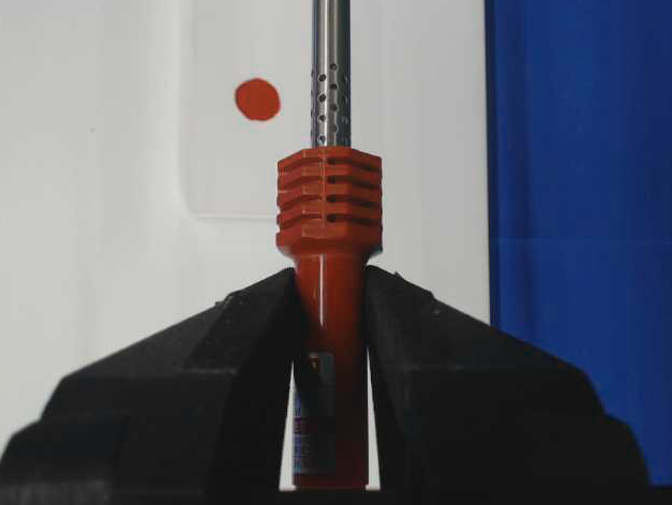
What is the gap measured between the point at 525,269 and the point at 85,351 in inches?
7.98

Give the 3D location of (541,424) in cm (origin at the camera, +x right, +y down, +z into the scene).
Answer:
(2.2, 1.8, 7.4)

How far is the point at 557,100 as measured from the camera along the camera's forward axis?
13.40 inches

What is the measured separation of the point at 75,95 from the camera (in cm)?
30.1

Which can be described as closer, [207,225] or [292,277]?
[292,277]

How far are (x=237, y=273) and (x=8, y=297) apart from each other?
0.096 meters

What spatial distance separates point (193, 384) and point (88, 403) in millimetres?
12

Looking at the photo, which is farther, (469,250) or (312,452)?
(469,250)

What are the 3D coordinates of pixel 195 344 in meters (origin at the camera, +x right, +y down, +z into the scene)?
(-0.019, 0.013, 0.095)

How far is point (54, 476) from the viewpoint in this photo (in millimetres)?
66

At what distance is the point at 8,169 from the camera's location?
0.967 ft

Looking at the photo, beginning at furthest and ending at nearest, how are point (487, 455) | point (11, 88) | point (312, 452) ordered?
point (11, 88) > point (312, 452) > point (487, 455)

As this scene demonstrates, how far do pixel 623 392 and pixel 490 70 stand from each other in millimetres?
168

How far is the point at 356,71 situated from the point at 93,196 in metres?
0.130

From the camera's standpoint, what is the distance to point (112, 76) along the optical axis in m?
0.304

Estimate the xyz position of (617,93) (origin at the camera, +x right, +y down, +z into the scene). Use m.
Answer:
(0.140, -0.079, 0.347)

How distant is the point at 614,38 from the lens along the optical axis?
34.8 centimetres

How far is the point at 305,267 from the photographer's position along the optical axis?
15.2 cm

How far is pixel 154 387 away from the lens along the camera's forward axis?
78 millimetres

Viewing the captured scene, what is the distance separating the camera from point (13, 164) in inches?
11.62

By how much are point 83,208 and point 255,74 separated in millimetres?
96

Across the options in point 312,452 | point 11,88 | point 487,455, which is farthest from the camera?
point 11,88

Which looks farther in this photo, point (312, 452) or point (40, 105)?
point (40, 105)
